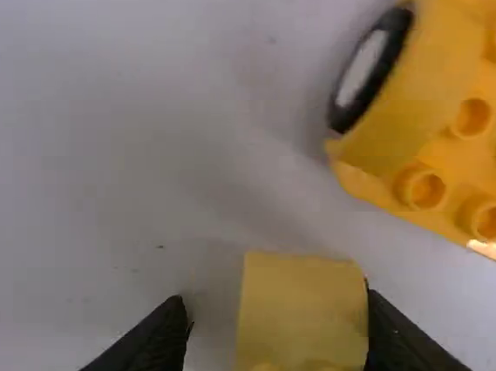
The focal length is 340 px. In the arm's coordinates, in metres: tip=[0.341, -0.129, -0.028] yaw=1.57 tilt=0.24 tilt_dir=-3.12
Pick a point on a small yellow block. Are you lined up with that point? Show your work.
Small yellow block: pixel (301, 315)
Spot straight below the gripper: (273, 310)
Error right in the image ~ 0.007 m
Error up in the image ~ 0.008 m
Image right, in the arm's axes = (cos(yaw), sin(yaw)) = (cos(1.57), sin(1.57)) = (0.001, 1.000)
Image up, in the arm's axes = (-sin(yaw), cos(yaw)) = (-1.000, 0.001)
Move = error right * image right + error up * image up = 0.007 * (0.001, 1.000) + 0.008 * (-1.000, 0.001) = (-0.008, 0.007) m
Target = tip + move = (0.341, -0.129) + (-0.008, 0.007) = (0.333, -0.122) m
Distance to move = sqrt((-0.008)**2 + 0.007**2) = 0.011 m
Lined up (within 0.02 m)? 0.011 < 0.02, so yes
